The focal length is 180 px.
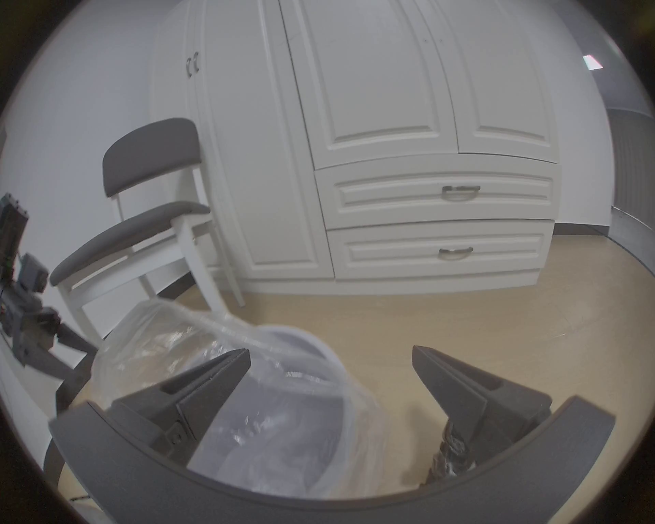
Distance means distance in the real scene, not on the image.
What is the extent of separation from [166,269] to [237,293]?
634 millimetres

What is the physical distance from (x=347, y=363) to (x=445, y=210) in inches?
18.92

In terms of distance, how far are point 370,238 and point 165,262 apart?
0.51 meters

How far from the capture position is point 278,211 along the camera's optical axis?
1.836ft

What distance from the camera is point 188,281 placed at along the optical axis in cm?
97.4

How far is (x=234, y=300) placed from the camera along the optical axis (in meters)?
0.76

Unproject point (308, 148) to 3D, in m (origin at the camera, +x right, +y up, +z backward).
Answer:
(-0.053, 0.320, -0.445)

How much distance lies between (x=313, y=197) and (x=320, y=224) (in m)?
0.09

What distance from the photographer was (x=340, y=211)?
50.6 cm

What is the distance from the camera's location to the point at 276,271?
26.83 inches

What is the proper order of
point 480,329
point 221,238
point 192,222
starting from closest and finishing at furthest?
point 192,222 < point 480,329 < point 221,238

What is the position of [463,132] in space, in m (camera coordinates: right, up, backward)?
(0.347, 0.331, -0.318)

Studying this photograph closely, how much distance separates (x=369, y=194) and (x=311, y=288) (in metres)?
0.41

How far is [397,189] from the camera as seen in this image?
1.421ft

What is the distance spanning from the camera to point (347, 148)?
1.377 ft

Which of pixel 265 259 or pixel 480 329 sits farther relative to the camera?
pixel 265 259

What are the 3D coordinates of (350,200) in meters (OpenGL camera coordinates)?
(0.065, 0.176, -0.482)

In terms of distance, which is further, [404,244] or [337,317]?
[337,317]

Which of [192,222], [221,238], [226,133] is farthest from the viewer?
[221,238]

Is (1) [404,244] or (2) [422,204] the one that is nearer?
(2) [422,204]

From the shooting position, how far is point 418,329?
1.473 ft

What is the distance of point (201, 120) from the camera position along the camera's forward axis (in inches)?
17.97

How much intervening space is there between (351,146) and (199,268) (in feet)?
1.49
